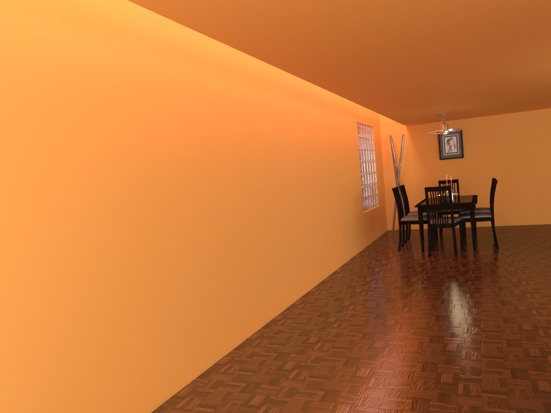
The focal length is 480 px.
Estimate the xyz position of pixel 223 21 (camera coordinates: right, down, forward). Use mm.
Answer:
(-213, -758, 1957)

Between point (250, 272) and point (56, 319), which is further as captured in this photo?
point (250, 272)

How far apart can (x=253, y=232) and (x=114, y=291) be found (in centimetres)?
141

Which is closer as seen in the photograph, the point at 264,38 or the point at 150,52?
the point at 264,38

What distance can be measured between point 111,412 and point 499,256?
4395mm

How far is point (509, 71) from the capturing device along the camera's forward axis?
370 cm

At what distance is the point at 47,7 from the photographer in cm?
185

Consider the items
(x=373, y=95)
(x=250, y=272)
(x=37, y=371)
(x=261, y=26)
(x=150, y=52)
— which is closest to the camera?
(x=37, y=371)

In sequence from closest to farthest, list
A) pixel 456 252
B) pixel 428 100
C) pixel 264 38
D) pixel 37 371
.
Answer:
pixel 37 371
pixel 264 38
pixel 428 100
pixel 456 252

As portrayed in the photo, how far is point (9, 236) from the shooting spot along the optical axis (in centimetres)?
165

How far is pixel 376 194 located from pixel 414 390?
5452 millimetres

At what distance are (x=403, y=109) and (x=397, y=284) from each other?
2214 millimetres

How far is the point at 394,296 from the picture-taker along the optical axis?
3.92 metres

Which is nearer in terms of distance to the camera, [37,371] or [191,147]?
[37,371]

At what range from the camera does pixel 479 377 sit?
2332 mm

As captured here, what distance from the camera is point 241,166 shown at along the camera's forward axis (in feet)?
10.7

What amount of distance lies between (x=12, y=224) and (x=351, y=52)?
1.91 metres

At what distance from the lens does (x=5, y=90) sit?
1.67 meters

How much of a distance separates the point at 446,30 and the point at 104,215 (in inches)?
73.4

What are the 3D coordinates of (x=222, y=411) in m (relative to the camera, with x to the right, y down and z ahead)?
(-0.25, 0.95, 2.22)

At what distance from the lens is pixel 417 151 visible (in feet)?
25.6

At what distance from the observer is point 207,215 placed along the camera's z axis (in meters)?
2.84

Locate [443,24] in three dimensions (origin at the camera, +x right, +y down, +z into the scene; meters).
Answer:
(0.80, -0.87, 2.27)
